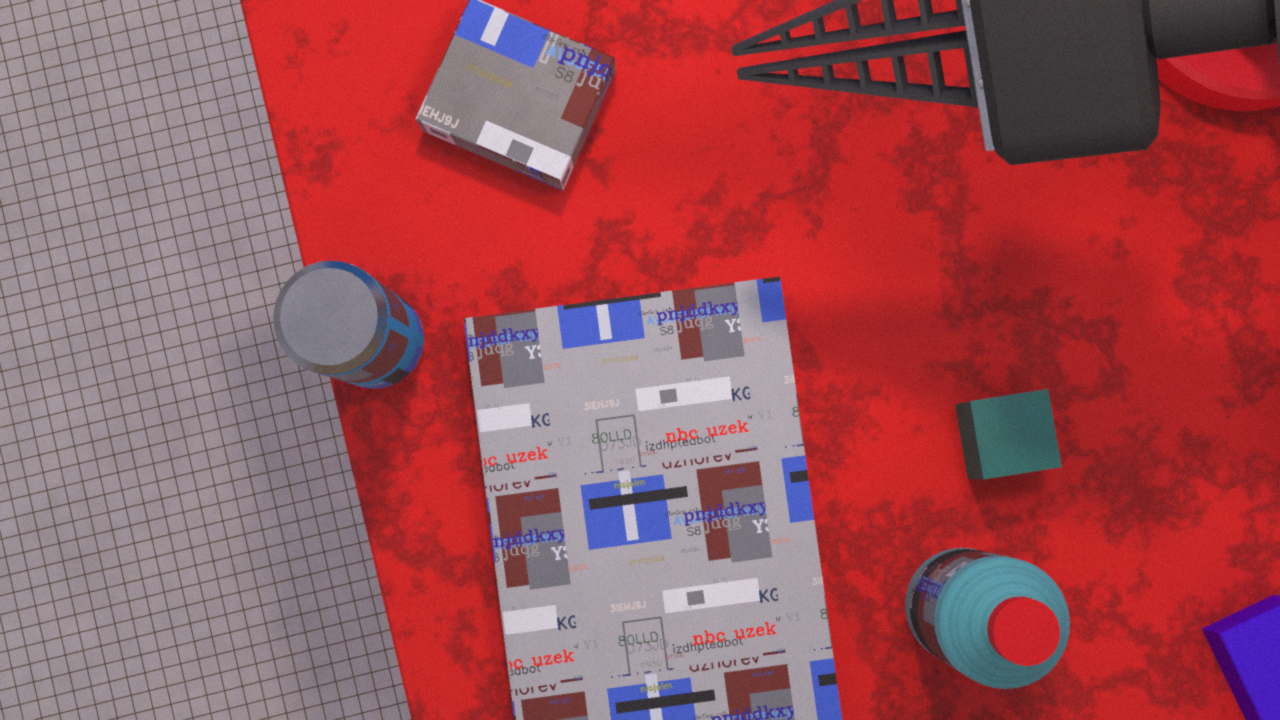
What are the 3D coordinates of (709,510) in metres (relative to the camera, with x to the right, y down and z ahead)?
(0.037, 0.079, 0.848)

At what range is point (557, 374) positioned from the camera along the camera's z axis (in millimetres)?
853

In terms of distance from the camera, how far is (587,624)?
844mm

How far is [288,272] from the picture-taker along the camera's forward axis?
1529 mm

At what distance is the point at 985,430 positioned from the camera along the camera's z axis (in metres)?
0.832

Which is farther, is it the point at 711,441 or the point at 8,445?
the point at 8,445

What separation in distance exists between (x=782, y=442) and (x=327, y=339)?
0.250 metres

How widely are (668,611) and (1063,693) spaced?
21.8cm

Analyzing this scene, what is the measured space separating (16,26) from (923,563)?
1099 mm

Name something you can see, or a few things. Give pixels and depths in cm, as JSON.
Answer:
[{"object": "can", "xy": [347, 326], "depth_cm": 74.2}, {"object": "bottle", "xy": [988, 616], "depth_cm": 74.1}]

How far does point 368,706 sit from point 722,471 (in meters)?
0.763

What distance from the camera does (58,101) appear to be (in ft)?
5.055

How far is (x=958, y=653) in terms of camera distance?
75.9cm

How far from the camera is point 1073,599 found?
34.11 inches

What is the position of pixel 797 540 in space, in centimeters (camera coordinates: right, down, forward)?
(8.3, 9.5, 84.7)

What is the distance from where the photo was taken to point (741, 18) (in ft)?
2.915
